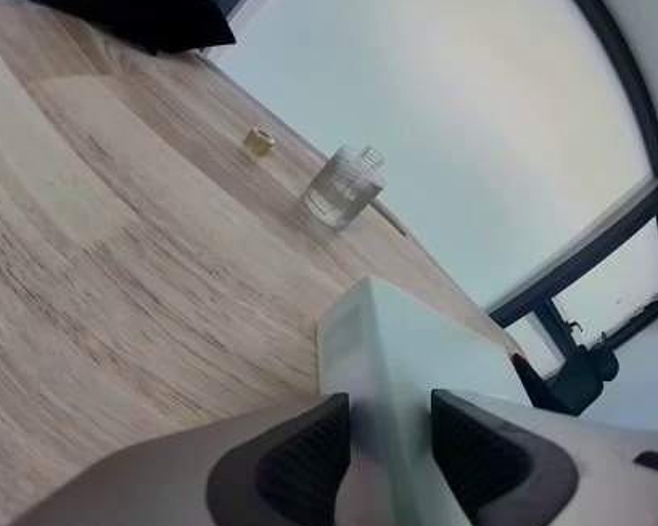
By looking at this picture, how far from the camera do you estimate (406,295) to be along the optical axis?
0.139 metres

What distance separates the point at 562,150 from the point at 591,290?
0.698 m

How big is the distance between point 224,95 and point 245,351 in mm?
378

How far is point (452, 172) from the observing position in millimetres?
724

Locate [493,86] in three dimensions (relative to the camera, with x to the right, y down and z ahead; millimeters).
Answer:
(476, -575, 557)

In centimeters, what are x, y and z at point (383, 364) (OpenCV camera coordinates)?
(2.3, 4.5, 10.1)

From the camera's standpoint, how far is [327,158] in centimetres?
45.1

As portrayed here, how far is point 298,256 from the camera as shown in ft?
0.694

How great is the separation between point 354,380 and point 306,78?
0.872m

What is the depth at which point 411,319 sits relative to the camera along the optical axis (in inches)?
5.01

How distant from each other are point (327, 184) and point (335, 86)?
2.081 ft

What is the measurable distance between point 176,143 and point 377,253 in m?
0.253

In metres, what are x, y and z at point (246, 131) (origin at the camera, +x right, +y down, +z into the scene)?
(-0.112, -0.171, 0.303)

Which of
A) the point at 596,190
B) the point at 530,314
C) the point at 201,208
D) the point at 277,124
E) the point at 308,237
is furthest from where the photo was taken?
the point at 530,314

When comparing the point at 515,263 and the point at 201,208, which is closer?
the point at 201,208

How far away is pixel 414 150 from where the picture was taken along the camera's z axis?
725mm

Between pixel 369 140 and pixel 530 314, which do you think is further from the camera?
pixel 530 314

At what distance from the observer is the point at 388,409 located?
0.297 feet

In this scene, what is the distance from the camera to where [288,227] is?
230 millimetres

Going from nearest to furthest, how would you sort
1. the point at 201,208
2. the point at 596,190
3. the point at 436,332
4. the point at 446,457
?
the point at 446,457
the point at 436,332
the point at 201,208
the point at 596,190

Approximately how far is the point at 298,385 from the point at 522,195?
3.120ft

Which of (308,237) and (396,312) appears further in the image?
(308,237)

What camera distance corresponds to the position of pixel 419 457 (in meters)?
0.083
